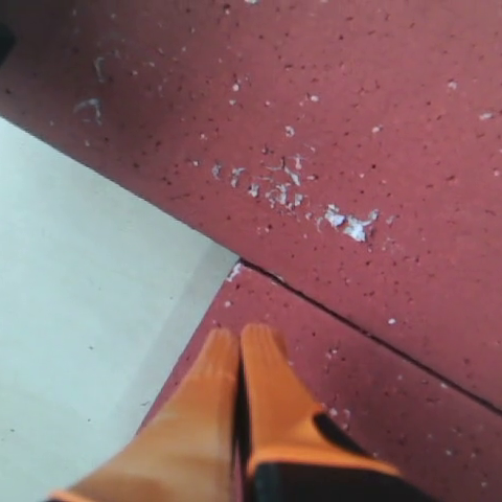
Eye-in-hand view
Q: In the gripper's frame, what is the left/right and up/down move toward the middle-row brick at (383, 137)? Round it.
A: right 4cm and up 4cm
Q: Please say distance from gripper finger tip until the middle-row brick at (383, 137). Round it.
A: 9cm
